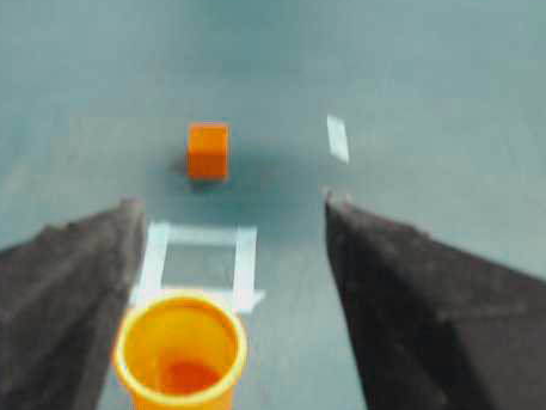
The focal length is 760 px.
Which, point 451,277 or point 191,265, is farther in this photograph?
point 191,265

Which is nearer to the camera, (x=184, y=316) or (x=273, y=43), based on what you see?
(x=184, y=316)

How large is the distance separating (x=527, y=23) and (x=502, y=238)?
251 mm

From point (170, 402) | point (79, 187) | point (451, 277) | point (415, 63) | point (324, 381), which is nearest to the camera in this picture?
point (451, 277)

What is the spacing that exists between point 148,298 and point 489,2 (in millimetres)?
409

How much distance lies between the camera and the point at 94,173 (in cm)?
47.3

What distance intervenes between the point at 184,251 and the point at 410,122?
19.1cm

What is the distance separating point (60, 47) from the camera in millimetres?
567

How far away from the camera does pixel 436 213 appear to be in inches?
18.42

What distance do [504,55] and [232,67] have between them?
211 mm

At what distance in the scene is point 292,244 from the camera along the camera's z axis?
0.444 m

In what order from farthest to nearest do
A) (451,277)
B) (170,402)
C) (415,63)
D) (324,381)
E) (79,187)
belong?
(415,63), (79,187), (324,381), (170,402), (451,277)

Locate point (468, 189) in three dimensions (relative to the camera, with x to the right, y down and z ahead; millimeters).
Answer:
(122, -10, 483)

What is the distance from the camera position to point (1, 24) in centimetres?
58.4

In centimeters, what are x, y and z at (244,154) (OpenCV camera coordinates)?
(-1.9, -3.3, 49.4)

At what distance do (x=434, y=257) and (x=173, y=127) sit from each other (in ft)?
1.354

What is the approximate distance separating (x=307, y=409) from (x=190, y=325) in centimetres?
7.0

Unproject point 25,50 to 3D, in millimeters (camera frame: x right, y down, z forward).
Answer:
(-186, -116, 560)

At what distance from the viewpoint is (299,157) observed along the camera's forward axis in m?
0.496

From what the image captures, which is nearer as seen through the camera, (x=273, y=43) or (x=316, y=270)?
(x=316, y=270)

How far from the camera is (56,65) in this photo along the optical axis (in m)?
0.550

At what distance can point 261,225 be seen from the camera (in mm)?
452

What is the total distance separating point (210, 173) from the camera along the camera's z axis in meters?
0.474
